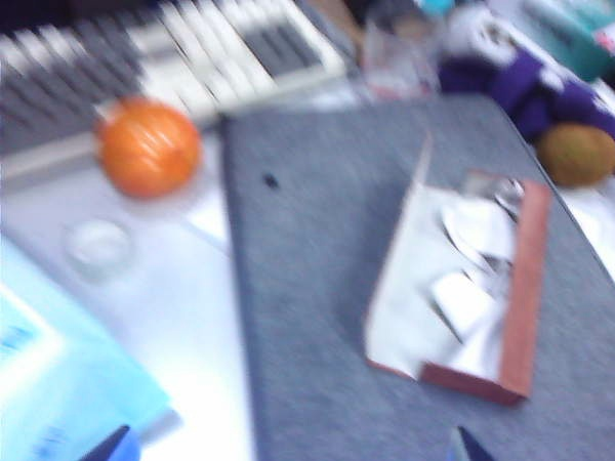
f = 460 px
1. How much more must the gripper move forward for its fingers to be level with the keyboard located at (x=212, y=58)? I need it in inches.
16.3 in.
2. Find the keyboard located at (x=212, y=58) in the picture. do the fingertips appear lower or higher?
Lower.
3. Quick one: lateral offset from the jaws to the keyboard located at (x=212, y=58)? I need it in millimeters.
114 mm to the left.
